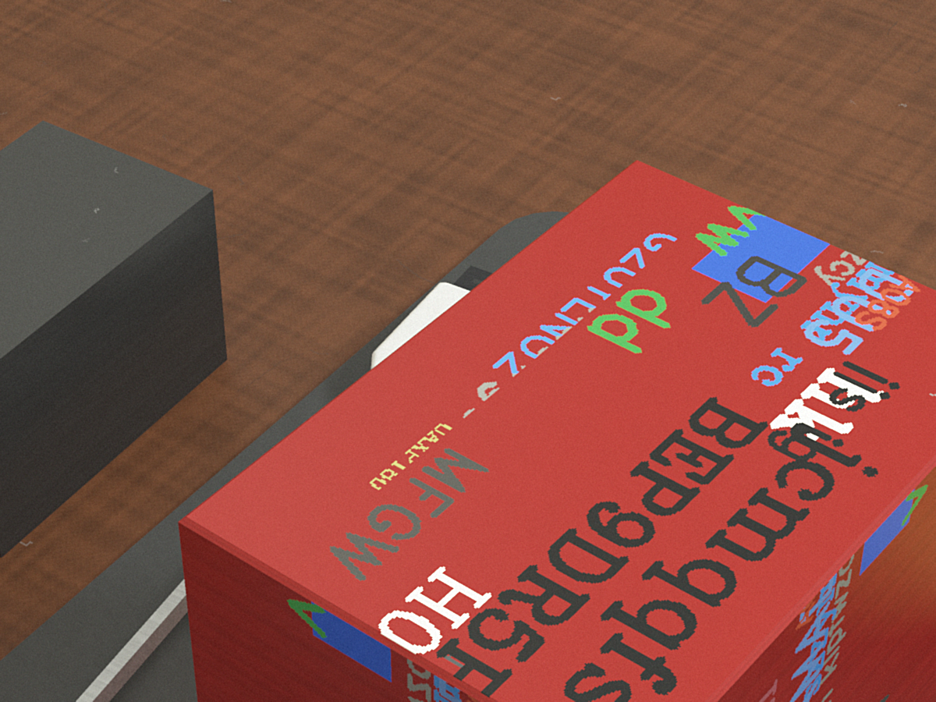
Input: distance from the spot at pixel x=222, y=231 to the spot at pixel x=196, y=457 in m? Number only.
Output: 0.071
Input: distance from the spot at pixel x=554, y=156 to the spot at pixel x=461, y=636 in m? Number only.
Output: 0.246
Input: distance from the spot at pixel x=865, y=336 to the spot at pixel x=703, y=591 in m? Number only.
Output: 0.056
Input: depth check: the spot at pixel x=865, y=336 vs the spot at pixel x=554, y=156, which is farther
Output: spot at pixel x=554, y=156
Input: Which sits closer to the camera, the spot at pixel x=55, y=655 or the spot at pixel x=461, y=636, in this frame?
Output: spot at pixel x=461, y=636
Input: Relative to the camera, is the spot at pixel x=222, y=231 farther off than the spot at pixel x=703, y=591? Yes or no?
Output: yes
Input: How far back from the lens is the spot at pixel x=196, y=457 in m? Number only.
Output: 0.432
